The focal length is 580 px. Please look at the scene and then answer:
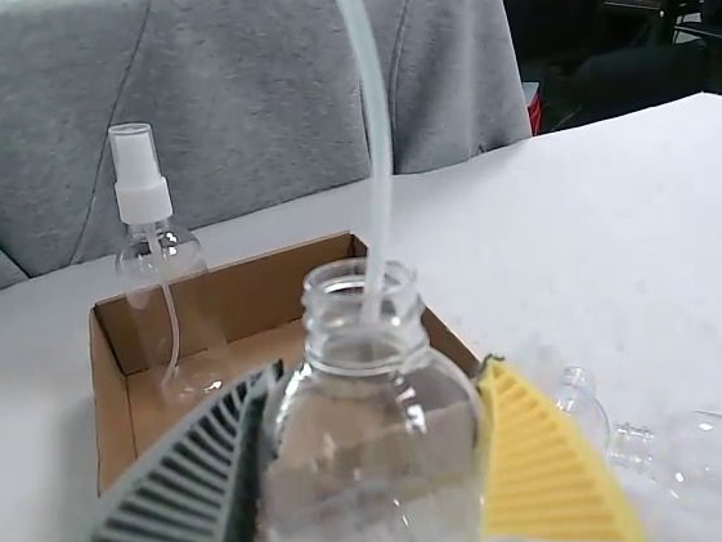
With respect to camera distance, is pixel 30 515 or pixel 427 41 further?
pixel 427 41

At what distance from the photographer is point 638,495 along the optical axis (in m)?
0.236

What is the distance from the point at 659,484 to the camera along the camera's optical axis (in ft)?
0.788

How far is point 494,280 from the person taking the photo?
34.1cm

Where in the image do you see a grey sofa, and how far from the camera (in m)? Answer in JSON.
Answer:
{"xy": [255, 85], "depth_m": 0.451}

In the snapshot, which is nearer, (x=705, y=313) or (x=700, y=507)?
(x=700, y=507)

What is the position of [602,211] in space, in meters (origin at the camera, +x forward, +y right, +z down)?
(0.403, 0.162, -0.040)

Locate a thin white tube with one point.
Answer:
(379, 125)

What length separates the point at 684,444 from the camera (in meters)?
0.255

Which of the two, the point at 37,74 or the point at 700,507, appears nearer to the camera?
the point at 700,507

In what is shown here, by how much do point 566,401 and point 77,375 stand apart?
0.845 feet

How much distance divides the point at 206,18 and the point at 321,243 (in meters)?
0.202

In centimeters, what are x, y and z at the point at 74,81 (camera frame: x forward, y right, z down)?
(39.2, -19.7, -13.0)

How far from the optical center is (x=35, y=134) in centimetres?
39.7

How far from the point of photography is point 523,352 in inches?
11.65

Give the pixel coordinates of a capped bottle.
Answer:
(148, 232)

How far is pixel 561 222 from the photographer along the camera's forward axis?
0.391 meters

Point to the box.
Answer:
(119, 362)

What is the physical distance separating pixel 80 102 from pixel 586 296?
0.353m

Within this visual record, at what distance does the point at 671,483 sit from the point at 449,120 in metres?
0.342

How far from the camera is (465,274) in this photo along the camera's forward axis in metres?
0.345
